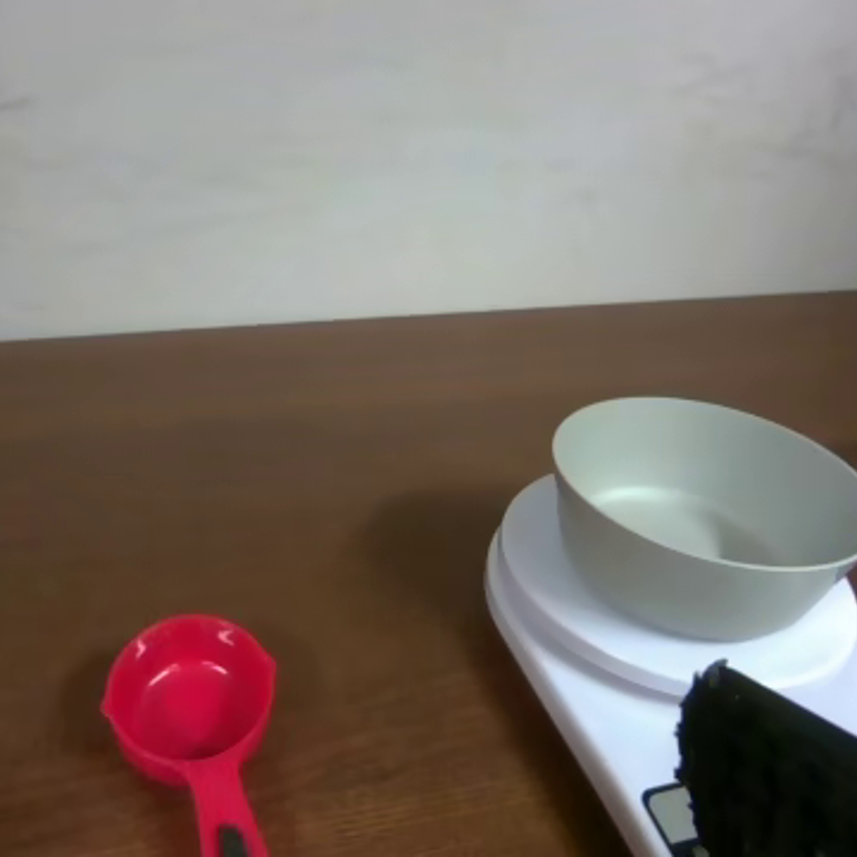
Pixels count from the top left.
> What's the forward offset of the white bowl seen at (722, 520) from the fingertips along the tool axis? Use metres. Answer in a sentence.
Along where the gripper points, the separation between its tips and the white bowl seen at (722, 520) is 0.223 metres.
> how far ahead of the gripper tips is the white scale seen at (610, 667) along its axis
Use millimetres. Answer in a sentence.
The approach depth from the fingertips to the white scale seen at (610, 667) is about 147 millimetres.
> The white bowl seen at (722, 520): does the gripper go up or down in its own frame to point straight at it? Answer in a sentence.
In gripper coordinates, the vertical direction toward the white bowl seen at (722, 520) is down.
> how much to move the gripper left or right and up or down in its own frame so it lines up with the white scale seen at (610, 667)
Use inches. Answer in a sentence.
Aligning the claw with the white scale seen at (610, 667) in gripper coordinates takes 4.0 inches right and 5.2 inches down.
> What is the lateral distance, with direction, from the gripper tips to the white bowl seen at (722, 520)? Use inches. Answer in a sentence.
The left/right gap between the gripper fingers and the white bowl seen at (722, 520) measures 6.9 inches right.
